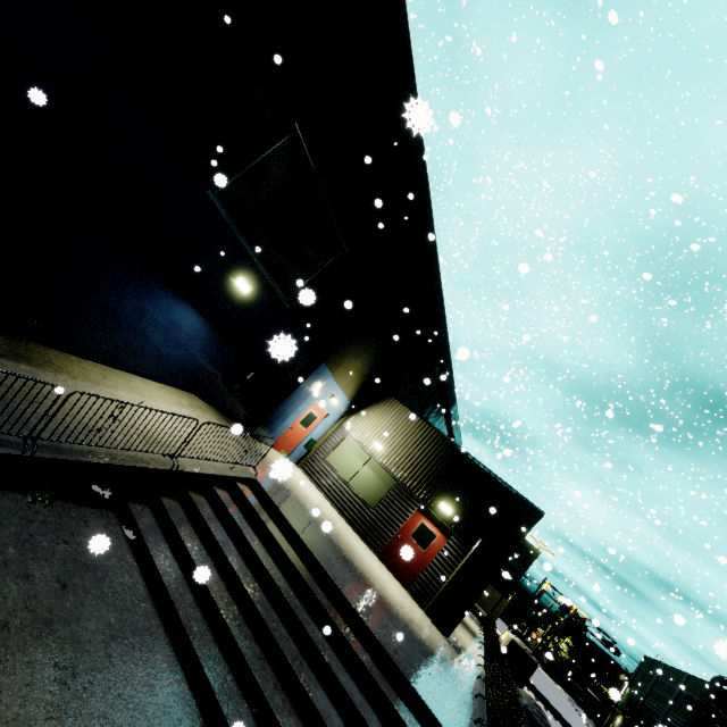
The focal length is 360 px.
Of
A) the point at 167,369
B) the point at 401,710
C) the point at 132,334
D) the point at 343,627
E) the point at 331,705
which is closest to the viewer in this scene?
the point at 331,705

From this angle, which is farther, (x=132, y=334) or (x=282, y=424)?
(x=282, y=424)

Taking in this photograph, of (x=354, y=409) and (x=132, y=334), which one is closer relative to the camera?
(x=132, y=334)

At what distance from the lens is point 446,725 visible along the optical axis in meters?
5.72

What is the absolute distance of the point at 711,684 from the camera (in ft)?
144

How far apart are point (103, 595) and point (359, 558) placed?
7.31 meters

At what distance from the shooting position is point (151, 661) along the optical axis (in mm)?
4398

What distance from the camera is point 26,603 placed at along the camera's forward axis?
12.4 ft

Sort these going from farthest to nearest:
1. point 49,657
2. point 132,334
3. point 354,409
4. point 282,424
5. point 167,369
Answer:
point 354,409, point 282,424, point 167,369, point 132,334, point 49,657

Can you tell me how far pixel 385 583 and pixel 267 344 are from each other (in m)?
7.98

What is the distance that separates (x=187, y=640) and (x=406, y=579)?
944cm

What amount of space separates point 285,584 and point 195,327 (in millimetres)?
6339

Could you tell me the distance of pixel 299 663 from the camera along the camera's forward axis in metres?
5.40

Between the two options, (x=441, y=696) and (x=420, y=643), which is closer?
(x=441, y=696)

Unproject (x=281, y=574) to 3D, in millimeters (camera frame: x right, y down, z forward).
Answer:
(-1532, 3920, 6762)

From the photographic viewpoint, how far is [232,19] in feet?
21.6

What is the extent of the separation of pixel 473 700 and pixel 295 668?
17.9 feet

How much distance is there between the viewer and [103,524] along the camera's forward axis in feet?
18.6

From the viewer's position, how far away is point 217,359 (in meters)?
10.3

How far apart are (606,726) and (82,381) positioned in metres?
92.9

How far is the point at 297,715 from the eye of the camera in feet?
16.0

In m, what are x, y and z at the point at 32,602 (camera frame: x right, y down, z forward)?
(-3.49, 2.52, 3.83)

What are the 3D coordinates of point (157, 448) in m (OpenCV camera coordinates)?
(-3.88, 1.59, 6.85)
